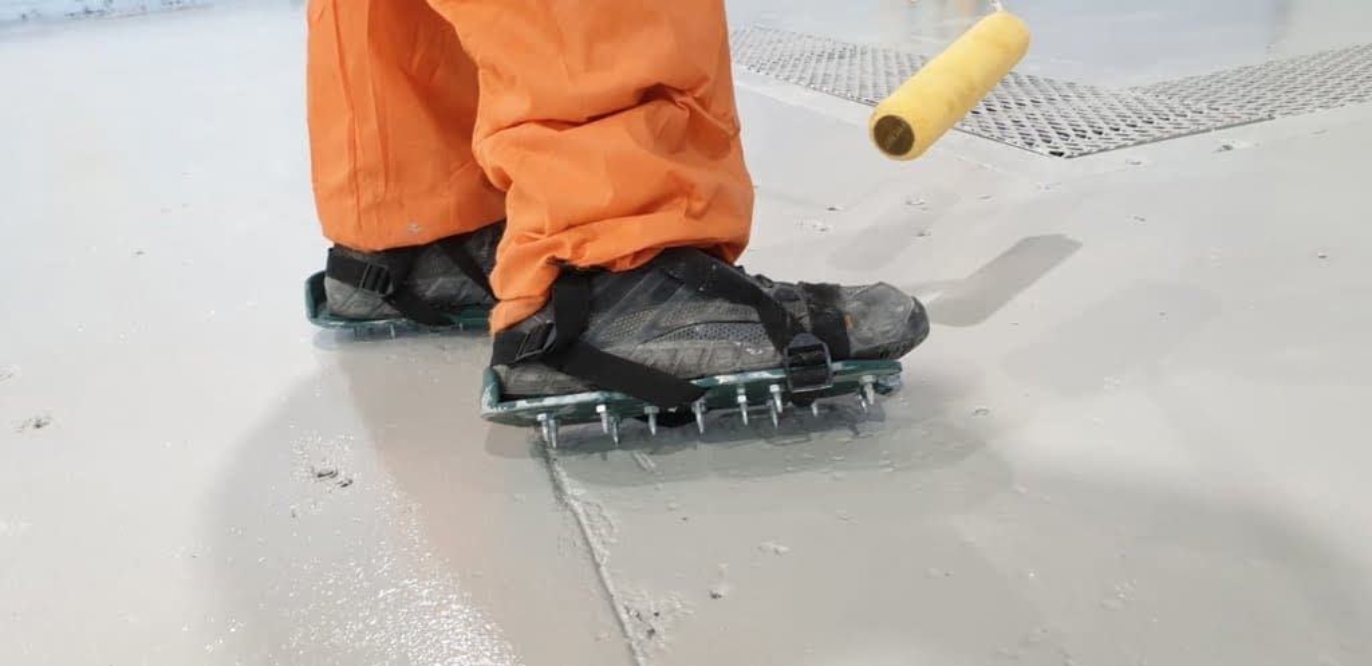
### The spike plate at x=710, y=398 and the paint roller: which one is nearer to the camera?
The spike plate is in front.

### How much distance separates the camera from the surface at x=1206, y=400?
I'd say 98.7 cm.

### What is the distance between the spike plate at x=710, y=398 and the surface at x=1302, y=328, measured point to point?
That's roughly 45.3 cm.

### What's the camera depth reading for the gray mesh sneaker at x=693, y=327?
I'd say 97.2 cm.

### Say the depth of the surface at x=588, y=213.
It's 95.0 cm away.

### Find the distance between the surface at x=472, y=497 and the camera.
Its depth is about 96.2 cm.

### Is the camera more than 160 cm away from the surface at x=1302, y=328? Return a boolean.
False

